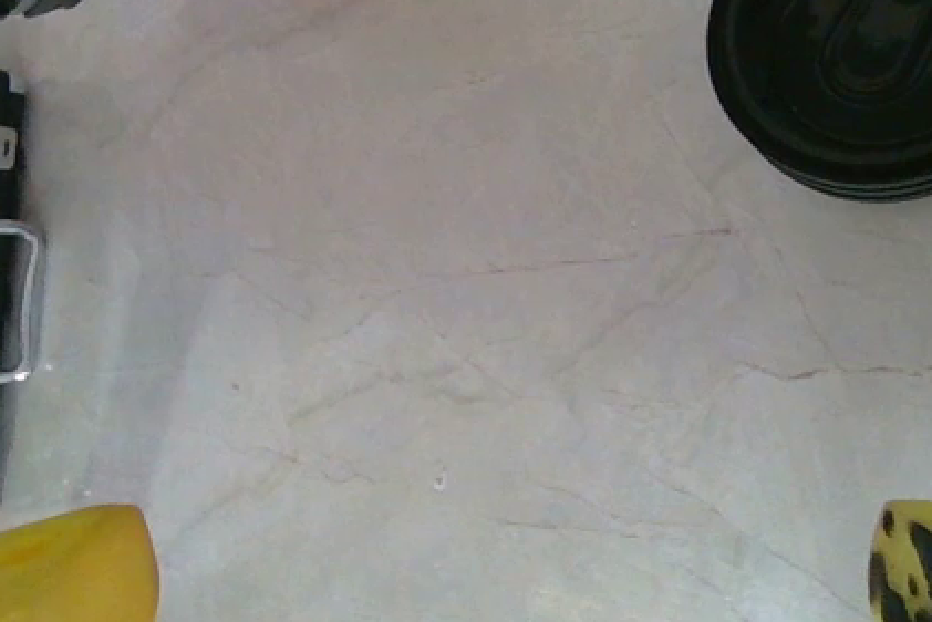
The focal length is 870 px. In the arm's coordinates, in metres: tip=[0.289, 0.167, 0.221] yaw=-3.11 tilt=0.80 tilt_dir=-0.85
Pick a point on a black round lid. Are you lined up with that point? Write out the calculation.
Black round lid: pixel (888, 21)
Where the gripper would land if it went straight down: (885, 408)
Offset right in the image ≈ 0.014 m
Offset up in the image ≈ 0.113 m
Image right, in the arm's axes = (cos(yaw), sin(yaw)) = (cos(-3.11), sin(-3.11)) = (-1.000, -0.032)
Image up, in the arm's axes = (-sin(yaw), cos(yaw)) = (0.032, -1.000)
Move = offset right · image right + offset up · image up = 0.014 · (-1.000, -0.032) + 0.113 · (0.032, -1.000) = (-0.010, -0.113) m
Target = tip + move = (0.289, 0.167) + (-0.010, -0.113) = (0.279, 0.054) m
Distance to move = √((-0.010)² + (-0.113)²) = 0.113 m
Lined up (within 0.02 m)? 0.113 ≥ 0.02, so no
